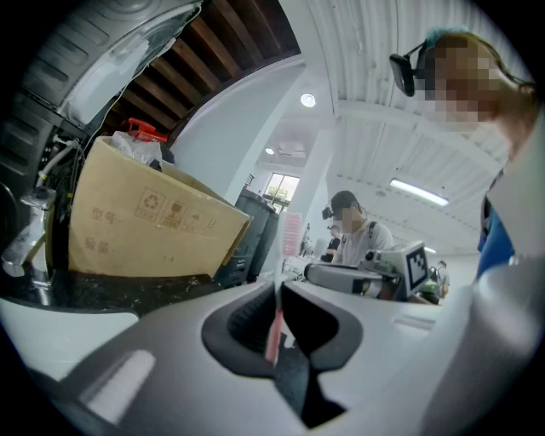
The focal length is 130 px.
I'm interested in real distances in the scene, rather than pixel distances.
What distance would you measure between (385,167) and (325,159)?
4.977ft

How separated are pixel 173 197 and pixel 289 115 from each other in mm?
2568

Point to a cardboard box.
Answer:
(144, 226)

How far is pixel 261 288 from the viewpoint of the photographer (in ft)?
0.31

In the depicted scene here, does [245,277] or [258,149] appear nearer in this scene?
[258,149]

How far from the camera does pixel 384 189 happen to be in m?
2.41

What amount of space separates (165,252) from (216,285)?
0.22 metres

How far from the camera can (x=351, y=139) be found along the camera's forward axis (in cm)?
175.2

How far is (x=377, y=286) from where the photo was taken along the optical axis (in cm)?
12.8

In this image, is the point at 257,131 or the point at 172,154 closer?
the point at 257,131

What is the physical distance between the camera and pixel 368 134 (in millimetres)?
1493

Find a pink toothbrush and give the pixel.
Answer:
[275, 328]

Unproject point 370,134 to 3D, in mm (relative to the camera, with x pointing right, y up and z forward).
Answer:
(1430, 1267, 1460)

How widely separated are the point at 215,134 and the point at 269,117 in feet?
1.86

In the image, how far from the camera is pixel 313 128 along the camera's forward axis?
2051mm

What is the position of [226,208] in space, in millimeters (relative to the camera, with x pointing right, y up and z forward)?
(-158, 33, 403)

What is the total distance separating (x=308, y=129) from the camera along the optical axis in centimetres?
212.6

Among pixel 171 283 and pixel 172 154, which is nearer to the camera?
pixel 171 283

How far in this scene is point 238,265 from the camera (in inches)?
43.93
